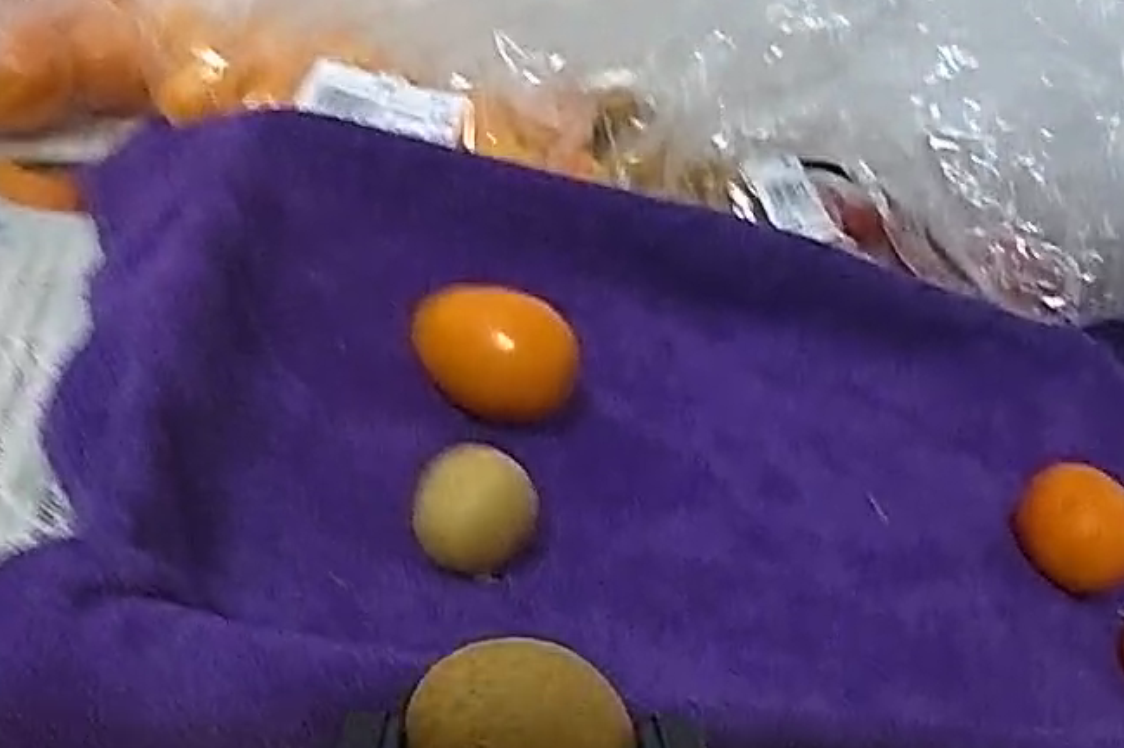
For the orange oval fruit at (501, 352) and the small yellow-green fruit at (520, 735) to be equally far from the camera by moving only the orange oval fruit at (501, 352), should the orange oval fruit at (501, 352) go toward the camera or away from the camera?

toward the camera

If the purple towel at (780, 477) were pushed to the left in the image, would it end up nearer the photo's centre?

yes

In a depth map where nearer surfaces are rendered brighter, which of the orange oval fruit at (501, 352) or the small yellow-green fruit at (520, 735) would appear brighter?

the small yellow-green fruit

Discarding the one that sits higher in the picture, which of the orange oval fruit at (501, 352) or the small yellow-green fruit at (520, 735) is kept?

the small yellow-green fruit

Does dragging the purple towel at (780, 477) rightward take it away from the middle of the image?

yes

